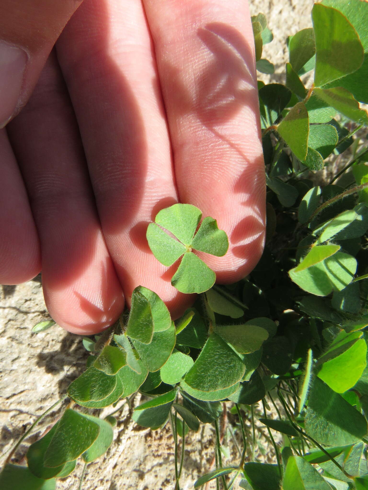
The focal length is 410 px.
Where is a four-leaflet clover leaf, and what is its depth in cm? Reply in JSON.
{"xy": [186, 245], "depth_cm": 9.4}
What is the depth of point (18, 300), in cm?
12.1
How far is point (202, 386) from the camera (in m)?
0.08
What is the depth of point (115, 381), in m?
0.08
